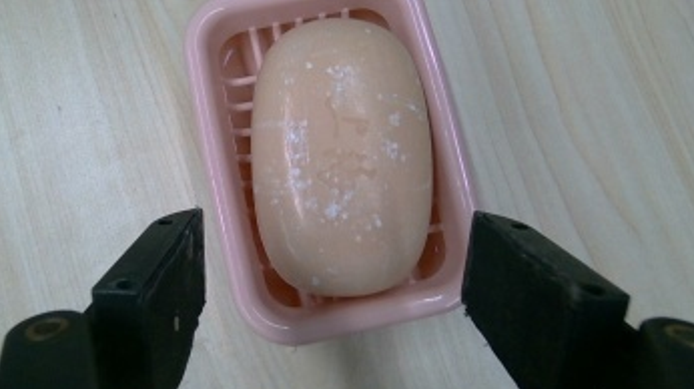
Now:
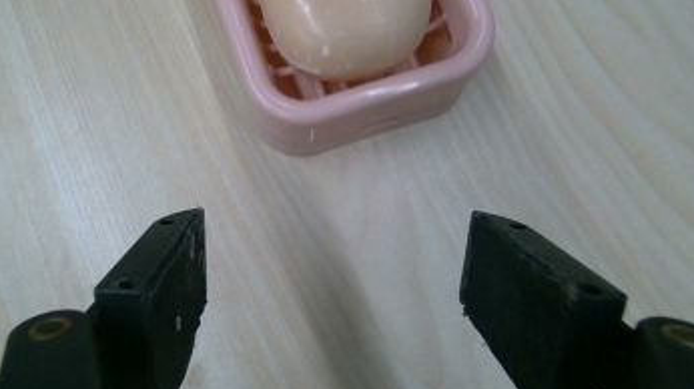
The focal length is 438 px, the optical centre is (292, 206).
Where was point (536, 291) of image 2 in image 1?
on the gripper
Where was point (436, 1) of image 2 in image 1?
[435, 211]
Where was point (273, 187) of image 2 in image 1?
[256, 363]
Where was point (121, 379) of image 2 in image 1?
on the gripper
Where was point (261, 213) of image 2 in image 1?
out of view
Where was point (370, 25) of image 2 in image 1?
[362, 264]
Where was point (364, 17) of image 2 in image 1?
[357, 256]
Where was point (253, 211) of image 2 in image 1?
[234, 386]
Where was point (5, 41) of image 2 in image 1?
[3, 181]
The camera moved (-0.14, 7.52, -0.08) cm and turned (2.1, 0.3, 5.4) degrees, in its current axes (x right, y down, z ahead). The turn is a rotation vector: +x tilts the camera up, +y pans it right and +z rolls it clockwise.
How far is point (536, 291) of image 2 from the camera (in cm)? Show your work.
Same point in image 1: it moves with the camera, so can't triangulate
Depth ~ 6.5 cm
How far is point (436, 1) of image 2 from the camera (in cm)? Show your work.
Same point in image 1: (435, 211)
Lens distortion: small
With the camera's turn undone = (435, 211) rotated by (-2.1, -0.3, -5.4) degrees = (433, 214)
Parallax in y = 214 - 1 = 213 px
Pixels from centre = 214 - 206 = 8 px
Depth = (focal length * move down - pixels from centre * move ahead) / parallax = (438 * 7.52 - 8 * (-0.08)) / 213 = (3293.76 - (-0.64)) / 213 = 3294.4 / 213 = 15.5 cm
